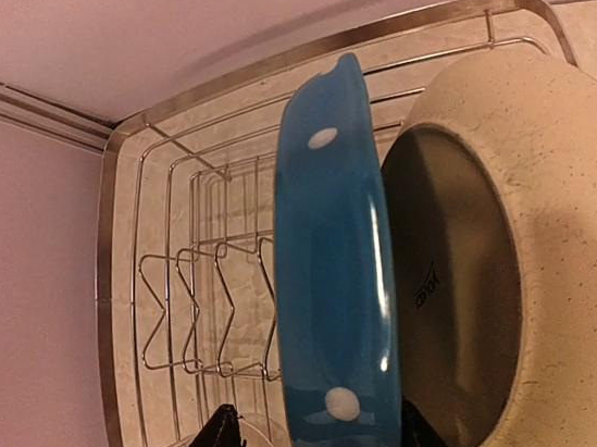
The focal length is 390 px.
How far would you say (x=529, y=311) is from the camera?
0.260 ft

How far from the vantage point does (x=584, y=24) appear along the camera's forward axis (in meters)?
0.214

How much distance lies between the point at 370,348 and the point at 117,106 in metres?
0.475

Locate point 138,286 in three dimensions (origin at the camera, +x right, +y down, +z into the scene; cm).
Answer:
(-17.3, 6.8, 38.9)

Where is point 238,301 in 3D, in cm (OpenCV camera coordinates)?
(-5.1, 6.7, 32.3)

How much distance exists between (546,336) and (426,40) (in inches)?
10.77

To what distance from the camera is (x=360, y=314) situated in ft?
0.237

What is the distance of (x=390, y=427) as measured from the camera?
2.78 inches

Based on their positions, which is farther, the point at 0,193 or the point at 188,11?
the point at 0,193

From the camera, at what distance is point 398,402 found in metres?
0.071

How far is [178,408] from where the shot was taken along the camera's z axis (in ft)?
1.113

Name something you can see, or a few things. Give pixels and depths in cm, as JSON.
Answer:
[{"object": "blue plate", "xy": [331, 294], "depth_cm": 7.6}, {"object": "cream plate", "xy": [537, 240], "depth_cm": 7.9}]

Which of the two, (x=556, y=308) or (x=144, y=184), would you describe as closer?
(x=556, y=308)

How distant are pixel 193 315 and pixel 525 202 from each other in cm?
31.4

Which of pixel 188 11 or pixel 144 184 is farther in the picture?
pixel 144 184

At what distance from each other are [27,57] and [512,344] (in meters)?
0.449

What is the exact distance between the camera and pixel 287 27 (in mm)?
327

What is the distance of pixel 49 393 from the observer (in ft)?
1.149
